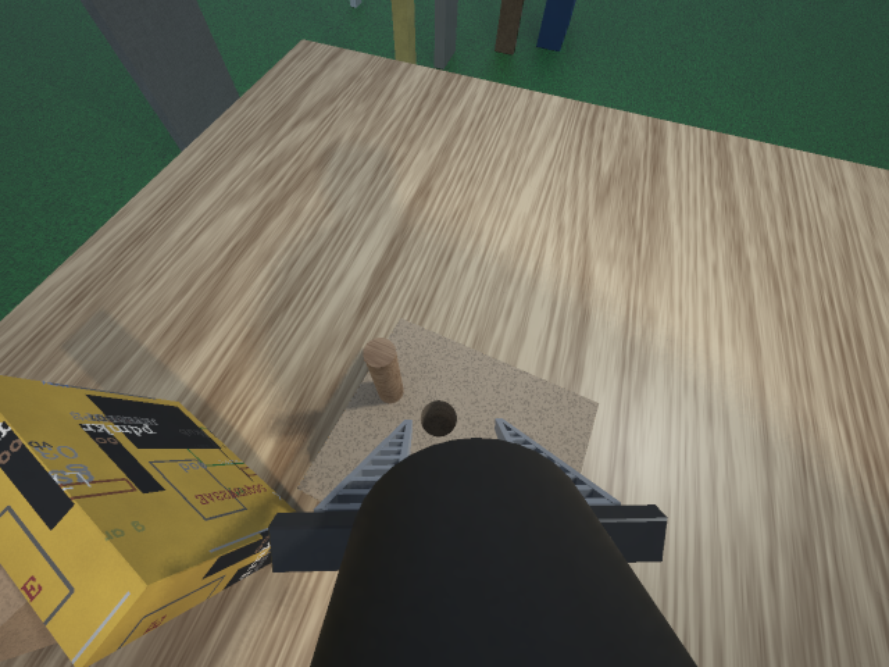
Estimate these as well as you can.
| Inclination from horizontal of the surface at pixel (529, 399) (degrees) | 0 |
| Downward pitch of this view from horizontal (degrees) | 62 |
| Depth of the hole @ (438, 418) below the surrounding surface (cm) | 4 |
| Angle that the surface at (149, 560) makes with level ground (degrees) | 78 |
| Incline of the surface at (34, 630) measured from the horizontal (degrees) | 90 |
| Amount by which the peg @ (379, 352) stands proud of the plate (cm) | 7 |
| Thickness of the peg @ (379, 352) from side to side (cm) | 2 |
